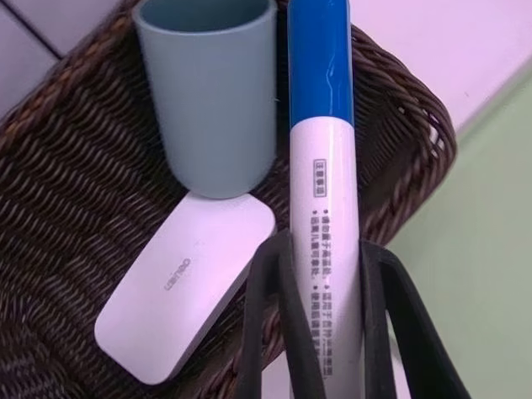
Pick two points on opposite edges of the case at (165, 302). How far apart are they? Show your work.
Actual span ≈ 13.0 cm
Edges: (120, 364), (246, 194)
Span in pixels = √((246 - 120)² + (364 - 194)²) = 212 px
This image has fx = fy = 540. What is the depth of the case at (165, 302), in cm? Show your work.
Depth = focal length · actual span / span in pixels = 540 · 13.0 / 212 = 33.1 cm
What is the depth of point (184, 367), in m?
0.340
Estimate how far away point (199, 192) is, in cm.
33.4
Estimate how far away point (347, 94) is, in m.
0.127
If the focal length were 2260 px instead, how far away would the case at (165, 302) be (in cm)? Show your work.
Depth = focal length · actual span / span in pixels = 2260 · 13.0 / 212 = 138.6 cm
